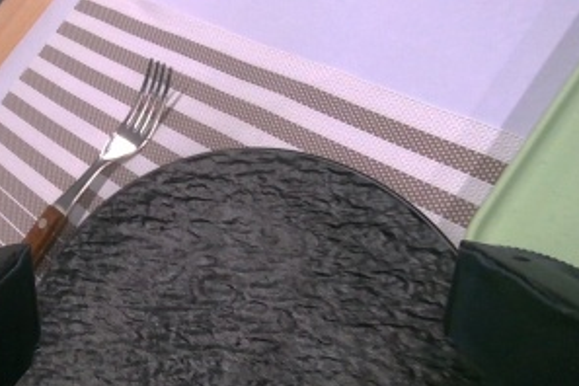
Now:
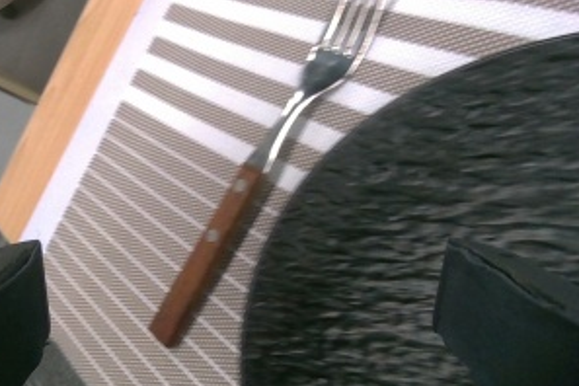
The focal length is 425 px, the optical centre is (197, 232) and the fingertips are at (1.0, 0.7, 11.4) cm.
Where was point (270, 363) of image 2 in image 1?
[35, 366]
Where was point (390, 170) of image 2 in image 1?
[141, 223]
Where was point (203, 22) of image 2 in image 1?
[48, 89]
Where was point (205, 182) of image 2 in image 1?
[23, 216]
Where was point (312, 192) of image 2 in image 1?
[87, 233]
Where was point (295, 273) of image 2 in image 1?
[65, 295]
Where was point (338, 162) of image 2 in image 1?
[107, 212]
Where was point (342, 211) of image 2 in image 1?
[104, 250]
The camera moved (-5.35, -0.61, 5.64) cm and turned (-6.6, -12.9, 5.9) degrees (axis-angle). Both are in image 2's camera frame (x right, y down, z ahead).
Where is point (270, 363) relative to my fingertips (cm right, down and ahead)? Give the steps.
Match in image 1: (35, 366)
Lens distortion: small
With the camera's turn undone = (35, 366) rotated by (6.6, 12.9, -5.9) degrees = (151, 318)
Shift in x = 151 - 270 = -119 px
Pixels from centre = 151 - 197 = -46 px
Depth = (focal length * move right - pixels from centre * move ahead) / shift = (425 * (-5.35) - (-46) * 5.64) / (-119) = (-2273.75 - (-259.44)) / (-119) = -2014.31 / (-119) = 16.9 cm
Right of the camera = (x - centre x) * depth / focal length = (270 - 197) * 16.9 / 425 = 2.9 cm
Down from the camera = (y - centre y) * depth / focal length = (363 - 232) * 16.9 / 425 = 5.2 cm
Offset = (right, down, depth) - fingertips = (2.9, 5.2, 16.9) - (1.0, 0.7, 11.4) = (1.9, 4.5, 5.5) cm
Between the fingers? no
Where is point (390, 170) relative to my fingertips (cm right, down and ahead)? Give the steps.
Match in image 1: (141, 223)
Lens distortion: small
With the camera's turn undone = (141, 223) rotated by (6.6, 12.9, -5.9) degrees = (234, 175)
Shift in x = 234 - 390 = -156 px
Pixels from centre = 234 - 197 = 37 px
Depth = (focal length * move right - pixels from centre * move ahead) / shift = (425 * (-5.35) - 37 * 5.64) / (-156) = (-2273.75 - 208.68) / (-156) = -2482.43 / (-156) = 15.9 cm
Right of the camera = (x - centre x) * depth / focal length = (390 - 197) * 15.9 / 425 = 7.2 cm
Down from the camera = (y - centre y) * depth / focal length = (170 - 232) * 15.9 / 425 = -2.3 cm
Offset = (right, down, depth) - fingertips = (7.2, -2.3, 15.9) - (1.0, 0.7, 11.4) = (6.2, -3.0, 4.5) cm
Between the fingers? no
